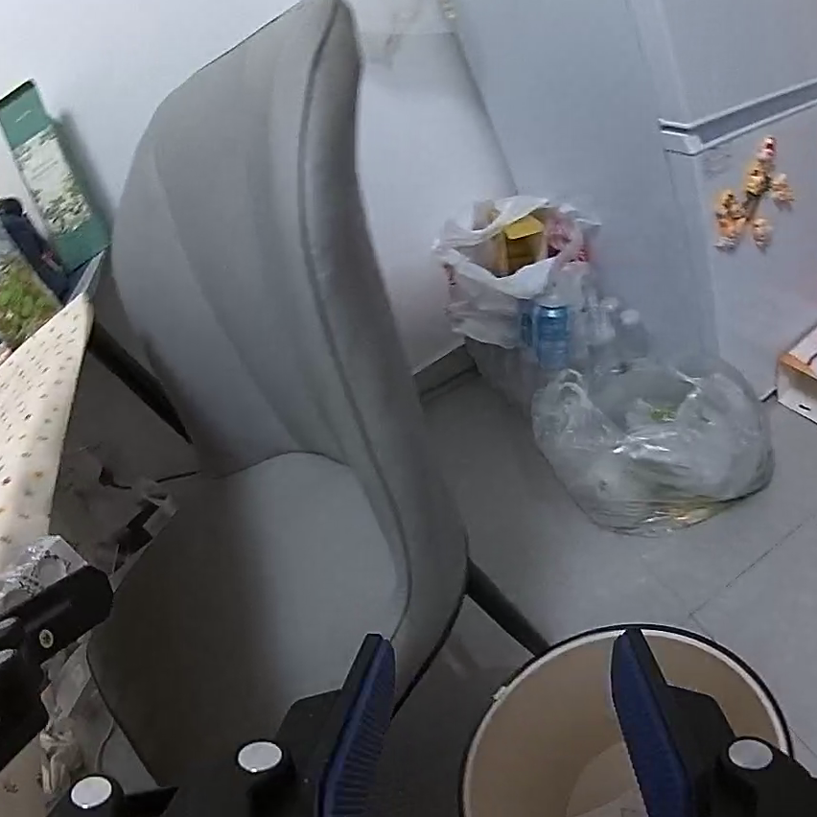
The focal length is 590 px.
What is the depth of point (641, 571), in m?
0.936
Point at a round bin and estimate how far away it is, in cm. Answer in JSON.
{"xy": [548, 758], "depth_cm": 53.4}
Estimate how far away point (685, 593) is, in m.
0.887
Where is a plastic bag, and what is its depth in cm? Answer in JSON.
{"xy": [649, 447], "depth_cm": 85.5}
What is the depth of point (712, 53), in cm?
56.8
